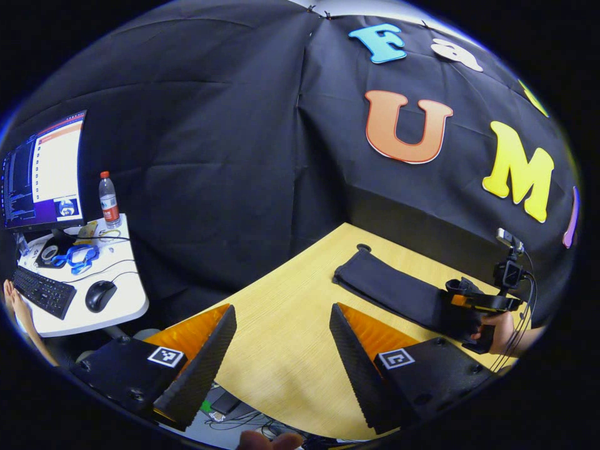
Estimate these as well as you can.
Operator: I'm trying to tell which is farther from the camera, point x=265, y=185 or point x=322, y=224.
Robot: point x=322, y=224
Operator: Order point x=360, y=327 and point x=169, y=188 by distance to the camera: which is closest?
Robot: point x=360, y=327
Operator: Say how much deeper point x=211, y=264 sits than point x=129, y=150.
Robot: 15.9 inches
